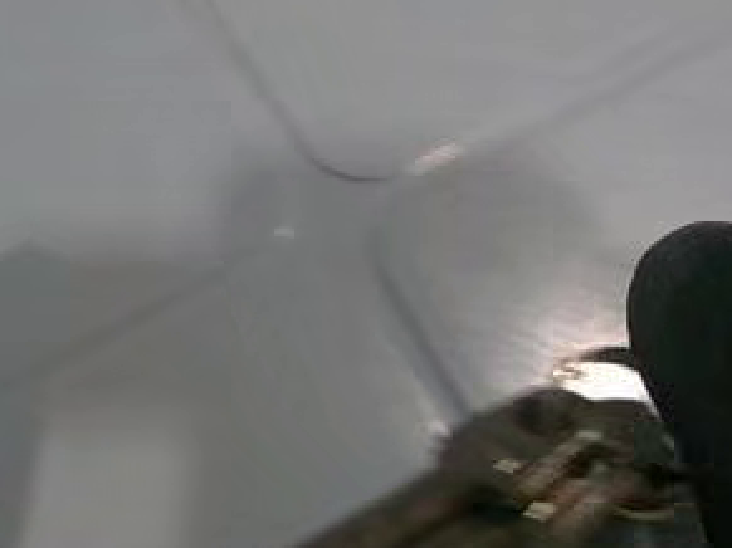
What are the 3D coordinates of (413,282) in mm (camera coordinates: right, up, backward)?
(6, -1, -136)

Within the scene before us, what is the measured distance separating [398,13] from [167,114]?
0.145 ft

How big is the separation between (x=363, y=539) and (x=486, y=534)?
0.013 m

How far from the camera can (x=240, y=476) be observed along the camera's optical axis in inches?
4.65

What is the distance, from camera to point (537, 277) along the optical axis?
137 mm

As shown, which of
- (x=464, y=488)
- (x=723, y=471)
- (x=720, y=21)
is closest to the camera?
(x=723, y=471)

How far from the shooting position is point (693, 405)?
0.319 ft

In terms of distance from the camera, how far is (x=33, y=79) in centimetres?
16.2

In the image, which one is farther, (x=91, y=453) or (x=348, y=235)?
(x=348, y=235)

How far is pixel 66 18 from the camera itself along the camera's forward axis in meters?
0.172

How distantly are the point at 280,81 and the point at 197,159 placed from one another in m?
0.021

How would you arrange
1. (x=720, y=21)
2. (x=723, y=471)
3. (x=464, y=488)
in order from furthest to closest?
(x=720, y=21) → (x=464, y=488) → (x=723, y=471)

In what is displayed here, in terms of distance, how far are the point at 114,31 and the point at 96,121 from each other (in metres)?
0.023

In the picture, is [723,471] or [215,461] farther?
[215,461]

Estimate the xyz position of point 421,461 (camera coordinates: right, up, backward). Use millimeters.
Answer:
(6, -21, -120)

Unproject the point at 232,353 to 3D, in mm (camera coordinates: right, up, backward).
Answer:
(-17, -10, -129)

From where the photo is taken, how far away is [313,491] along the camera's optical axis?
11.7 cm

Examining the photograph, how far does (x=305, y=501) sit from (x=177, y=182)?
2.14 inches

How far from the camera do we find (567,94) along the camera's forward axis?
0.160 m

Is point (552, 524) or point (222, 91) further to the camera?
point (222, 91)

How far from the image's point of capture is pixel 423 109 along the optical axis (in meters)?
0.158

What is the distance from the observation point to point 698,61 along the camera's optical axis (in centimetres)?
16.5
